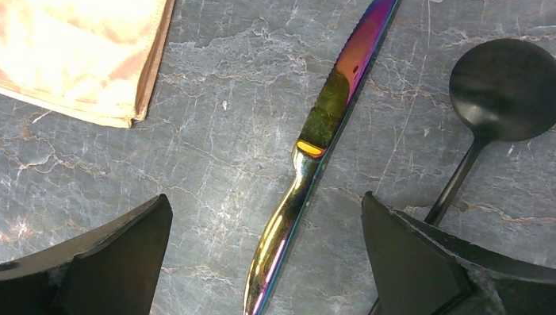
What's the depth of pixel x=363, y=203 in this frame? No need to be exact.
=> About 15 centimetres.
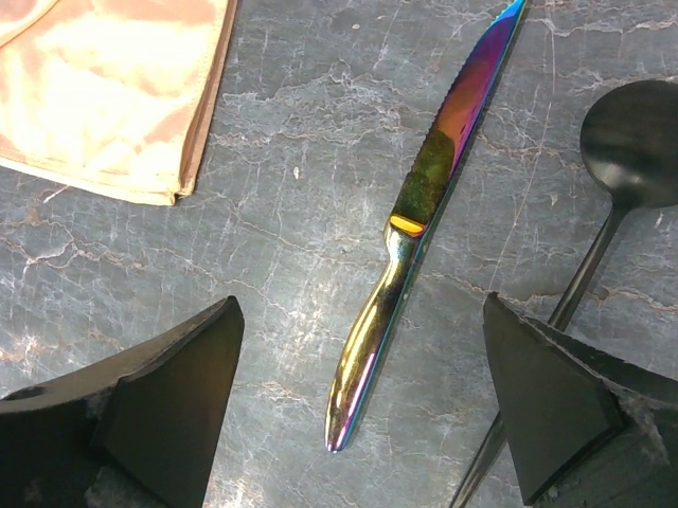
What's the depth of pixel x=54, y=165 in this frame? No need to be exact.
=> About 28 centimetres.
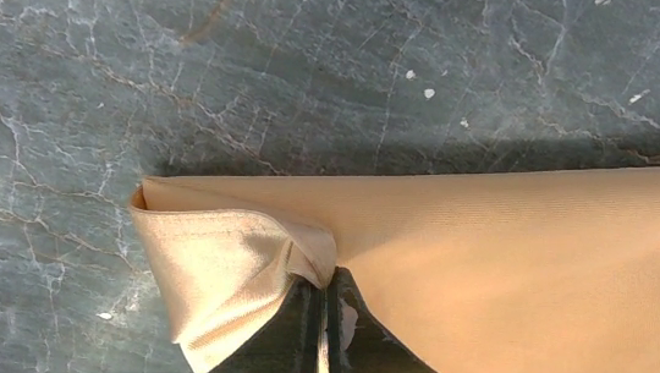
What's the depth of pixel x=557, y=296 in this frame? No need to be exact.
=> About 18 centimetres.
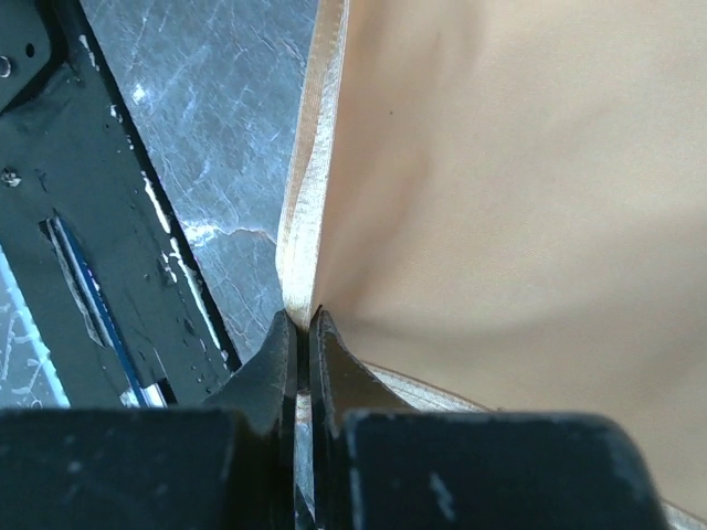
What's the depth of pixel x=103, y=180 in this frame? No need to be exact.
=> About 22 centimetres.
